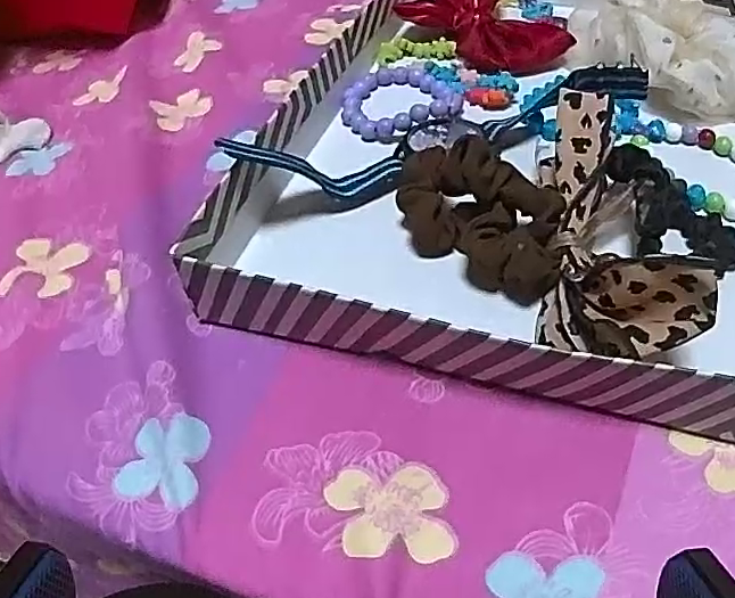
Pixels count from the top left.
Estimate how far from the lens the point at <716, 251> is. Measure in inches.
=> about 10.2 in
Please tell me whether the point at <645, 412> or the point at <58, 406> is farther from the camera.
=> the point at <58, 406>
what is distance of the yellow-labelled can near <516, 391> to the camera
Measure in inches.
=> can't see any yellow-labelled can
